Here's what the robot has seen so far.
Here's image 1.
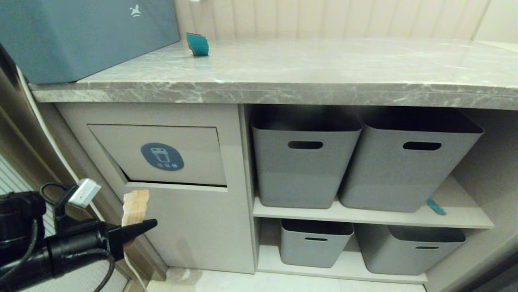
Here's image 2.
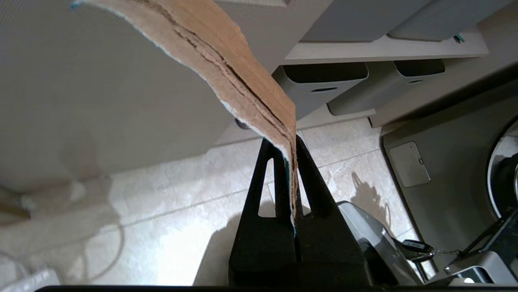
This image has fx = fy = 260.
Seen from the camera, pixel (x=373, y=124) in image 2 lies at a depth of 111 centimeters.
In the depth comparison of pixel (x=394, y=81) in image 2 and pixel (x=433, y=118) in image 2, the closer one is pixel (x=394, y=81) in image 2.
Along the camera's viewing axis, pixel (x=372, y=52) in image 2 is 51 centimeters out.
